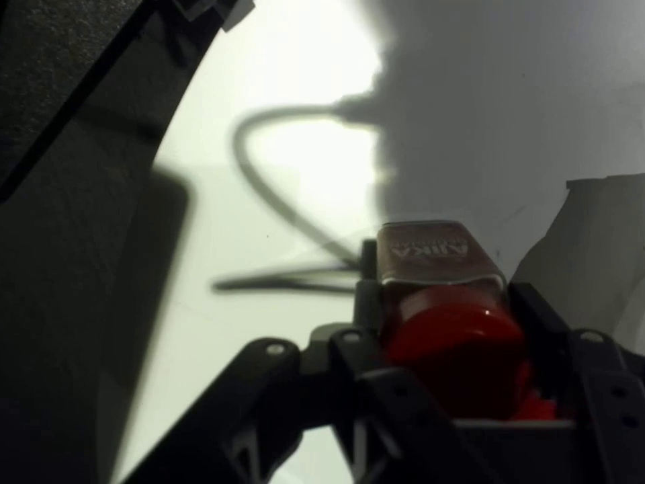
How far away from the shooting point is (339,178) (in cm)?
23.7

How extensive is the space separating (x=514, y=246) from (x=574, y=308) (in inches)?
1.74

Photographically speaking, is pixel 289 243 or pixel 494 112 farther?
pixel 289 243

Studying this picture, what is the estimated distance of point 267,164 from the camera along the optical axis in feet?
0.789

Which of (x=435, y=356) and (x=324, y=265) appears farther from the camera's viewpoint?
(x=324, y=265)

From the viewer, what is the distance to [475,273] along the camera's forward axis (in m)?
0.153

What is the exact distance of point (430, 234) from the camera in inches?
7.66

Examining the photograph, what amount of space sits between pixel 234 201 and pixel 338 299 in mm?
72

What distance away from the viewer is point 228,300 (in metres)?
0.266

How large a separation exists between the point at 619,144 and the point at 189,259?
0.213m

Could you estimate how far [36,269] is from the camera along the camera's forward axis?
27.9 cm

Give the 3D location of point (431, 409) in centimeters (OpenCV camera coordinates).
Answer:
(2.0, 3.1, 9.0)

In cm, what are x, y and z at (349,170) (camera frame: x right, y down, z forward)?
(1.3, -3.4, 23.5)

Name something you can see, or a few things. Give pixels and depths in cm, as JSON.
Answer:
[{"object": "red-capped bottle", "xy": [430, 251], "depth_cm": 17.6}]

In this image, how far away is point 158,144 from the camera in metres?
0.246

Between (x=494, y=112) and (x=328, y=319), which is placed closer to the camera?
(x=494, y=112)

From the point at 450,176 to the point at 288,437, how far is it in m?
0.151

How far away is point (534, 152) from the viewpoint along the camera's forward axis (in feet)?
0.716
